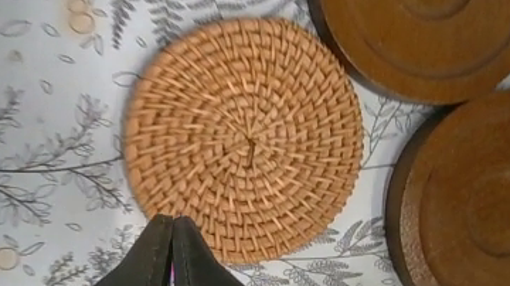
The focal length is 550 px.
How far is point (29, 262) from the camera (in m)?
0.210
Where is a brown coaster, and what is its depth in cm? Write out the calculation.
Pixel: (244, 128)
Endpoints: (145, 74), (348, 196)
Size in pixels = √((348 - 145)² + (196 - 74)²) = 237 px
Physical size ≈ 9.7 cm
Distance from the camera = focal length × physical size / size in pixels = 550 × 9.7 / 237 = 22.5 cm
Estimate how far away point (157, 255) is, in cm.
11.1
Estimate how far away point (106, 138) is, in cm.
21.2
